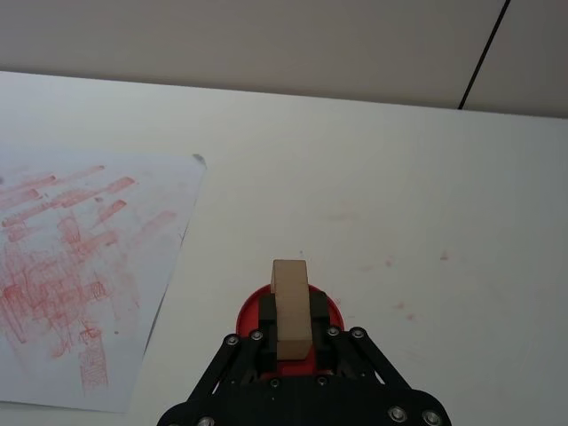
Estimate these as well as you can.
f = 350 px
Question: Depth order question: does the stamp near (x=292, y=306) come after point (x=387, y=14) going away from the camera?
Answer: no

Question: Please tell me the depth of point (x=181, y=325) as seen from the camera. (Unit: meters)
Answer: 0.219 m

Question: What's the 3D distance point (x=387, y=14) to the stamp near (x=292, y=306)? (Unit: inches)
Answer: 12.1 in

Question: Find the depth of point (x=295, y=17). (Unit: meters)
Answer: 0.349 m

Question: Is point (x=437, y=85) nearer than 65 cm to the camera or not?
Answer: yes

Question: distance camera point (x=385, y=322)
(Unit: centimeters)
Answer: 22.6 cm

